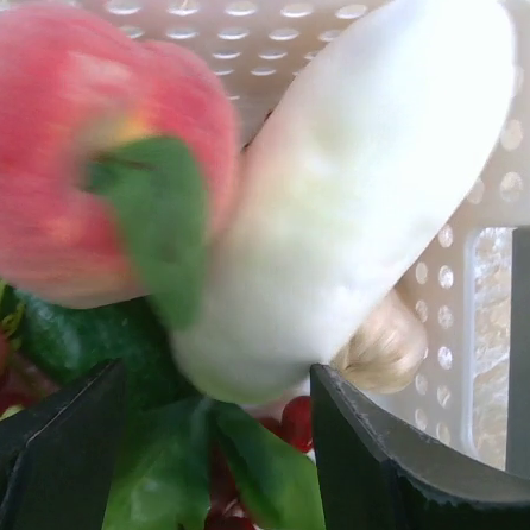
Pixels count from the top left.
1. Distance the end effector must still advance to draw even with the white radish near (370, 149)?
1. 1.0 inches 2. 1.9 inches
1
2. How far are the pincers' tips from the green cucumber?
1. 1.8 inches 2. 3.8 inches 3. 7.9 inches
1
